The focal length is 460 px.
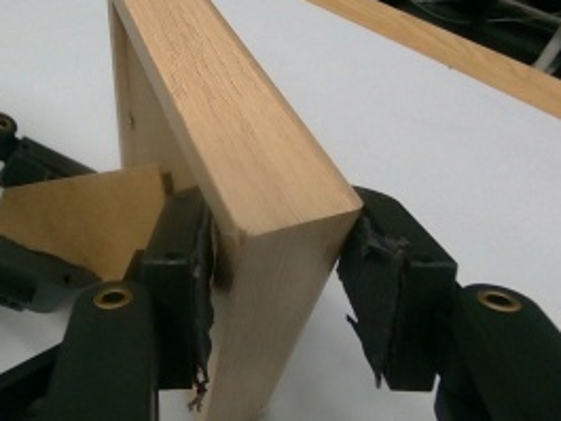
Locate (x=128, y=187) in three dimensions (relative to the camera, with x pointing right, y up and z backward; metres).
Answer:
(-0.051, 0.008, -0.150)

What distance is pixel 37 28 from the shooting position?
0.323 m

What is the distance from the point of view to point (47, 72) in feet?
0.957

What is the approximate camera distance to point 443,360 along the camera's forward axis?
75 millimetres

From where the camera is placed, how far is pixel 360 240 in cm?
8.7

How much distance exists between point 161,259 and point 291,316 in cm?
4.1

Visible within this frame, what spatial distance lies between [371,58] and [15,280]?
0.304 metres

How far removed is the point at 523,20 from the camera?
5.894 ft

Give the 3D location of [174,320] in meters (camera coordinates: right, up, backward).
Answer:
(-0.017, -0.017, -0.072)

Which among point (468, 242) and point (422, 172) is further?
point (422, 172)

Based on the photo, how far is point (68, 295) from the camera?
143 mm

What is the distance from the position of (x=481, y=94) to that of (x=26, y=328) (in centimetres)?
32.9

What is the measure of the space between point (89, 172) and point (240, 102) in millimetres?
103

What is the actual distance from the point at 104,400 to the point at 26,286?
10.5 centimetres

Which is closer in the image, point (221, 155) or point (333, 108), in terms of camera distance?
point (221, 155)

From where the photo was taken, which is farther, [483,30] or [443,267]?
[483,30]

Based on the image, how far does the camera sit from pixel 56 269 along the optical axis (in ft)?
0.457

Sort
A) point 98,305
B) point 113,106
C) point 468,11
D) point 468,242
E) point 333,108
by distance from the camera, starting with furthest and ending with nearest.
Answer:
point 468,11 → point 333,108 → point 113,106 → point 468,242 → point 98,305

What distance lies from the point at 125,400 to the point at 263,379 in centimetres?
9.3

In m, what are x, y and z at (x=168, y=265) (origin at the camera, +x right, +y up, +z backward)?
(-0.017, -0.008, -0.070)

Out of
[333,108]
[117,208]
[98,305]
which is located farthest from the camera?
[333,108]

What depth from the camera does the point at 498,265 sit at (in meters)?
0.245

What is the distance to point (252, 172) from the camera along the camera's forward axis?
82mm
